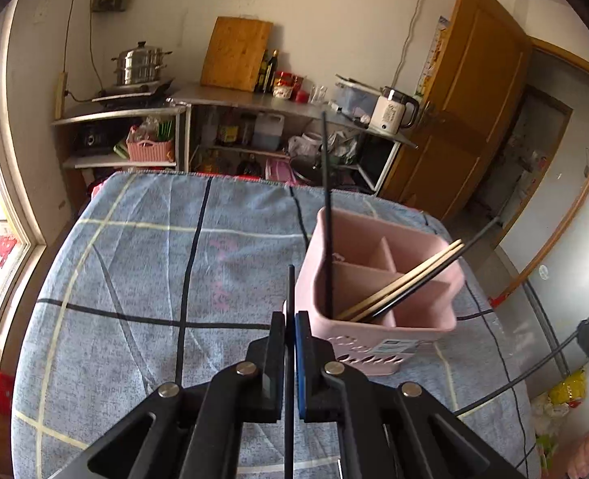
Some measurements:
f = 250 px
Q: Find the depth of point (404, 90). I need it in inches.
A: roughly 51.8 in
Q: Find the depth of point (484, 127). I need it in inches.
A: roughly 45.5 in
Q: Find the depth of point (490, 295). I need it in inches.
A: roughly 62.6 in
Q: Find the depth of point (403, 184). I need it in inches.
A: roughly 56.1 in
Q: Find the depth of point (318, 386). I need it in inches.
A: roughly 2.8 in
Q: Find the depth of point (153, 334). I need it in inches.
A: roughly 8.5 in
